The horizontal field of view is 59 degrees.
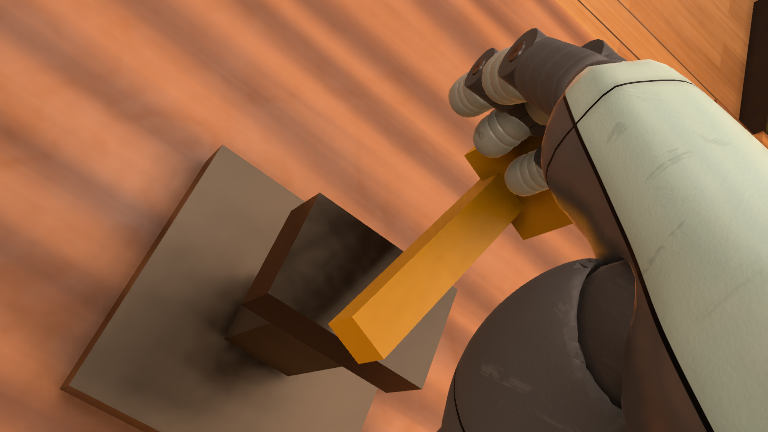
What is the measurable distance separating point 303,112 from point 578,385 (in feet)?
1.058

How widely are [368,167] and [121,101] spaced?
5.69 inches

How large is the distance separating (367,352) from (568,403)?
0.114m

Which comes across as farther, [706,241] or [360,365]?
[360,365]

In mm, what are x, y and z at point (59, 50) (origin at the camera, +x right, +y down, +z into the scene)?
(-158, -80, 330)

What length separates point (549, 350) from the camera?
9.7 cm

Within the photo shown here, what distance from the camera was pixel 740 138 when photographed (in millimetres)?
106

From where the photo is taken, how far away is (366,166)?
0.412 meters

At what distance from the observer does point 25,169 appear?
30.7 cm

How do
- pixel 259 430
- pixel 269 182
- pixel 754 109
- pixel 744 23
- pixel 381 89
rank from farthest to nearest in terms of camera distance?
pixel 744 23
pixel 754 109
pixel 381 89
pixel 269 182
pixel 259 430

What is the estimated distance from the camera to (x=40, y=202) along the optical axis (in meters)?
0.307

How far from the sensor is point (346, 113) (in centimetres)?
41.4

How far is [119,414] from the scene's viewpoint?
287 millimetres

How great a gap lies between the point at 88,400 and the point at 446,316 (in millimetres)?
155

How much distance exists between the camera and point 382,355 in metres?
0.201

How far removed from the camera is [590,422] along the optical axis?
9.7 centimetres

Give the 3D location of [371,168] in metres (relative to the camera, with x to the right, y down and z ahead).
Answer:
(-0.008, -0.029, 0.413)

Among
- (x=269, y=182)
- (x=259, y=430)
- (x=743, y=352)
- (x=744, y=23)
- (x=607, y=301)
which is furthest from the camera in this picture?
(x=744, y=23)

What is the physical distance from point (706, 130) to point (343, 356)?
0.578 ft

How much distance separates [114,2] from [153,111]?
6.1 cm

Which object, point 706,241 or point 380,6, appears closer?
point 706,241

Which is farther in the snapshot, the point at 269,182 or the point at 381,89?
the point at 381,89

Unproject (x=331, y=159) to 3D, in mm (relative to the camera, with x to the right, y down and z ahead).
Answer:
(-31, -33, 399)
